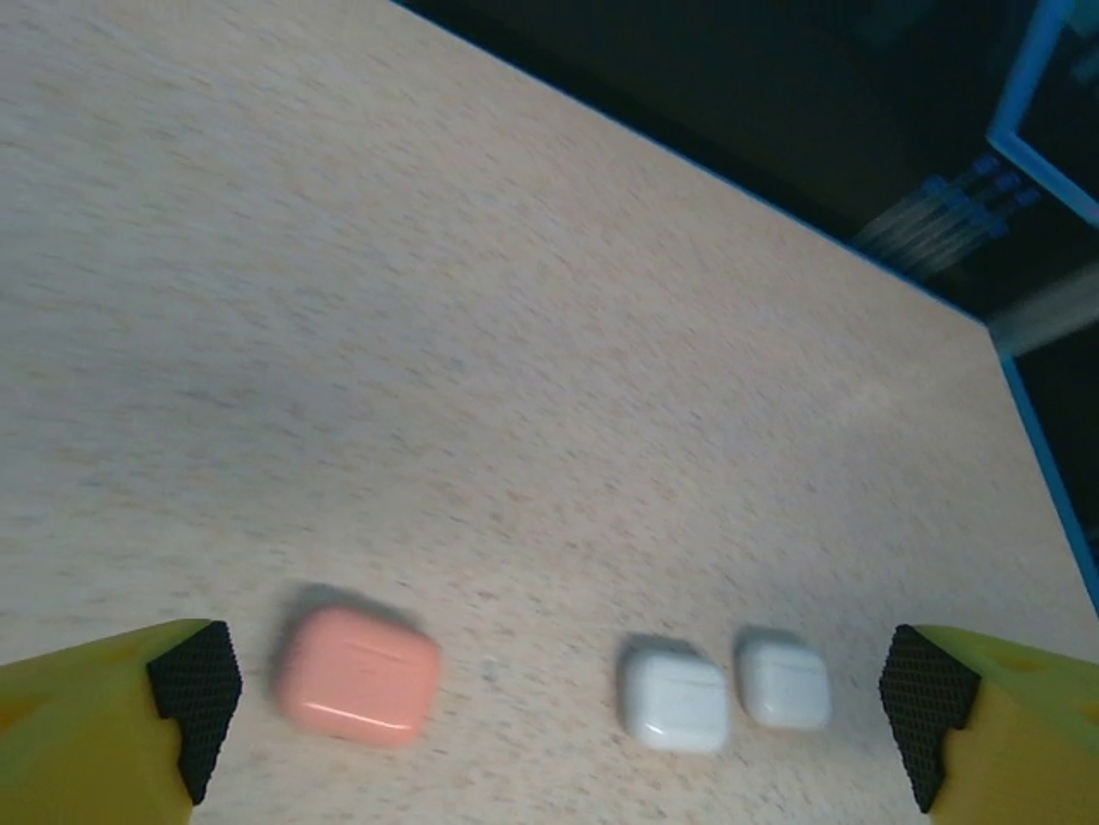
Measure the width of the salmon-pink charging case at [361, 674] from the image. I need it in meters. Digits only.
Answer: 0.056
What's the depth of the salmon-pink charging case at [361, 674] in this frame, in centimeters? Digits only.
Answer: 24.6
